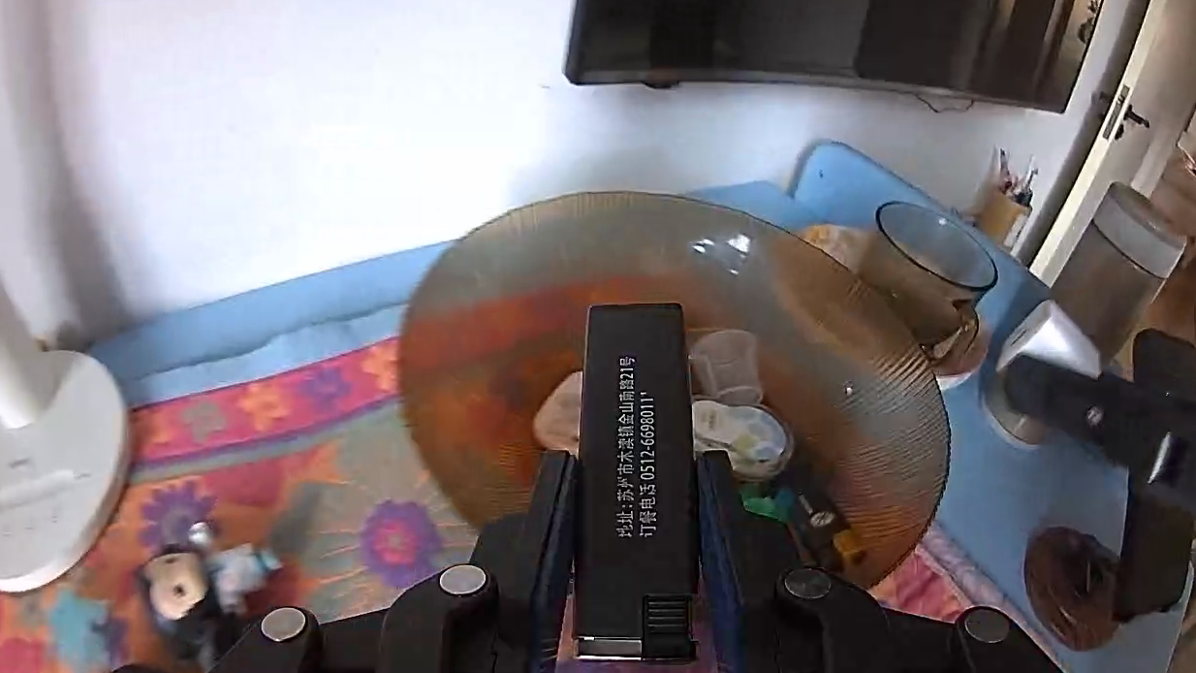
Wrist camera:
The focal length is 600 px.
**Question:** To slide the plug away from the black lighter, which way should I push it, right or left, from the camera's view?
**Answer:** right

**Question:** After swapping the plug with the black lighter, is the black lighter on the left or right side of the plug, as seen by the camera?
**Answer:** right

